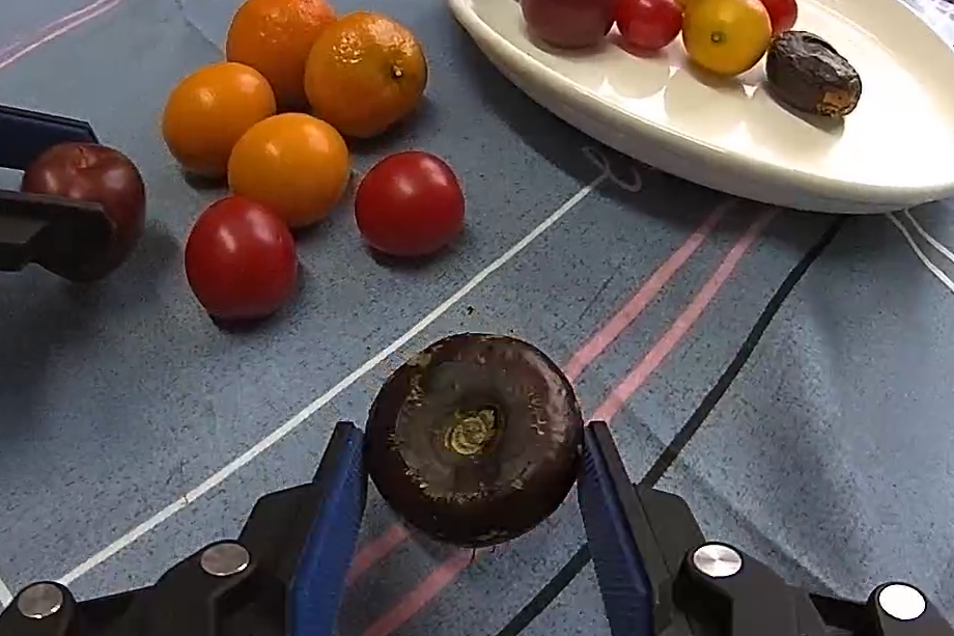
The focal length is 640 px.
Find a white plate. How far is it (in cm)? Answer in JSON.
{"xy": [916, 140], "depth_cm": 22.2}
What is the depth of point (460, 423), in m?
0.118
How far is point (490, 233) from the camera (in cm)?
19.2
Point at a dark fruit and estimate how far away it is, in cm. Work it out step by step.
Position in the image: (472, 431)
Opposite edges: (392, 508), (560, 371)
Size in the image = sqrt((560 - 392)^2 + (508 - 371)^2) = 217 px
Actual size: about 4.1 cm
Depth = focal length * actual size / size in the image = 640 * 4.1 / 217 = 12.1 cm
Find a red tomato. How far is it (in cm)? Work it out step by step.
Position in the image: (409, 201)
Opposite edges: (355, 203), (464, 203)
Size in the image = 464 - 355 = 109 px
Actual size: about 3.1 cm
Depth = focal length * actual size / size in the image = 640 * 3.1 / 109 = 18.2 cm
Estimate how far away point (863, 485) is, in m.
0.140
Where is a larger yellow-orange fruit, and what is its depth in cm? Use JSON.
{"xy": [276, 28], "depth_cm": 19.9}
